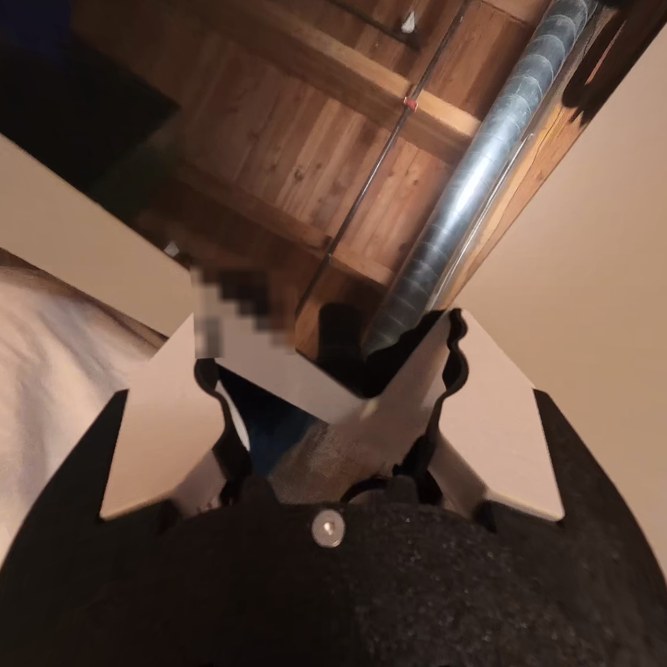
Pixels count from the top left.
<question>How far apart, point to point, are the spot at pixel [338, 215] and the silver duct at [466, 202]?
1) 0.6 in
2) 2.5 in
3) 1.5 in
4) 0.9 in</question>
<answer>2</answer>
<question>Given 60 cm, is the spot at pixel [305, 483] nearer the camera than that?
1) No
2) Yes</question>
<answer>2</answer>
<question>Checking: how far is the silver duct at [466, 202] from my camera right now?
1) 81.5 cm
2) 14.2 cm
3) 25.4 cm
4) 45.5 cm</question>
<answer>2</answer>
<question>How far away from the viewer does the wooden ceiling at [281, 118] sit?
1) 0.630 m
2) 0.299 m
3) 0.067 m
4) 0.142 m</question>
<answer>4</answer>
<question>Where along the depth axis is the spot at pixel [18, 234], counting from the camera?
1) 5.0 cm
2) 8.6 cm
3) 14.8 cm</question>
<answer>3</answer>
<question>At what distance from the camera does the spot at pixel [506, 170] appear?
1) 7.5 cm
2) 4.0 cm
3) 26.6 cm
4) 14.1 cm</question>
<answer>4</answer>
